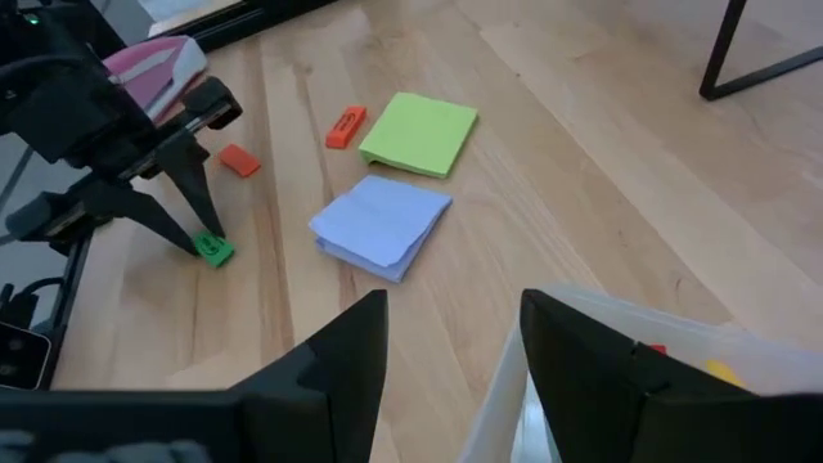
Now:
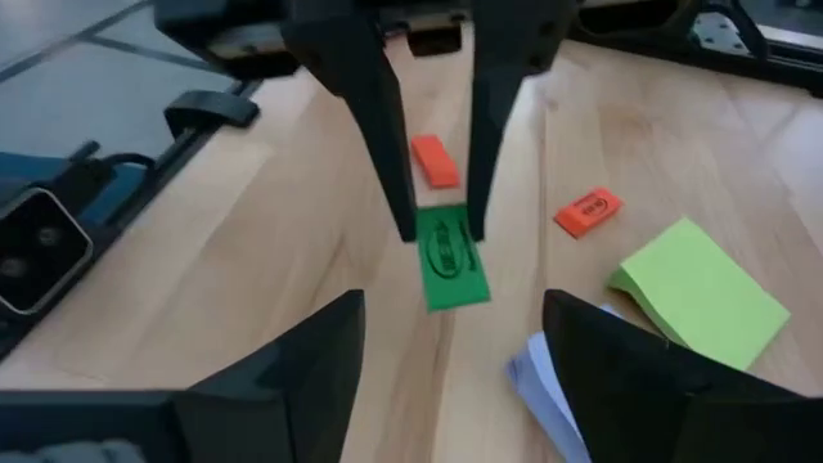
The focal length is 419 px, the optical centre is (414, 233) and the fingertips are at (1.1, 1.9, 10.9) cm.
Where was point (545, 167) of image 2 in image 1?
[314, 116]
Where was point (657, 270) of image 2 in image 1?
[386, 136]
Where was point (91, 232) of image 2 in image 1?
[47, 333]
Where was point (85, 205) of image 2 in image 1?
[30, 320]
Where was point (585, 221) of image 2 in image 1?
[343, 134]
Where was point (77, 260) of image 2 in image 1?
[46, 352]
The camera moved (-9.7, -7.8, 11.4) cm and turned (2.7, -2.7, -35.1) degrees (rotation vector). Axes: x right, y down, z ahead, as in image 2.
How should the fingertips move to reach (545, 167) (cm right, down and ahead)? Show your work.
Match in image 1: (314, 116)
Lens distortion: small
Corrected for the turn = (314, 116) rotated by (-2.7, 2.7, 35.1) degrees = (412, 107)
Parallax in x = 412 - 545 = -133 px
Pixels from centre = 412 - 414 = -2 px
Depth = (focal length * move right - pixels from centre * move ahead) / parallax = (419 * (-9.7) - (-2) * 11.4) / (-133) = (-4064.3 - (-22.8)) / (-133) = -4041.5 / (-133) = 30.4 cm
Right of the camera = (x - centre x) * depth / focal length = (545 - 414) * 30.4 / 419 = 9.5 cm
Down from the camera = (y - centre y) * depth / focal length = (167 - 233) * 30.4 / 419 = -4.8 cm
From the fingertips = (right, down, depth) - fingertips = (9.5, -4.8, 30.4) - (1.1, 1.9, 10.9) = (8.4, -6.7, 19.5) cm
Is that point where the fingertips would close? no
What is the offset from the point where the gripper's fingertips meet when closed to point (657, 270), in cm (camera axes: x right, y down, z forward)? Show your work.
Match in image 1: (386, 136)
Lens distortion: small
Corrected for the turn = (386, 136) rotated by (-2.7, 2.7, 35.1) degrees = (459, 163)
Parallax in x = 459 - 657 = -198 px
Pixels from centre = 459 - 414 = 45 px
Depth = (focal length * move right - pixels from centre * move ahead) / parallax = (419 * (-9.7) - 45 * 11.4) / (-198) = (-4064.3 - 513) / (-198) = -4577.3 / (-198) = 23.1 cm
Right of the camera ~ 13.6 cm
Down from the camera ~ 2.1 cm
From the fingertips = (right, down, depth) - fingertips = (13.6, 2.1, 23.1) - (1.1, 1.9, 10.9) = (12.5, 0.2, 12.2) cm
Is that point where the fingertips would close? no
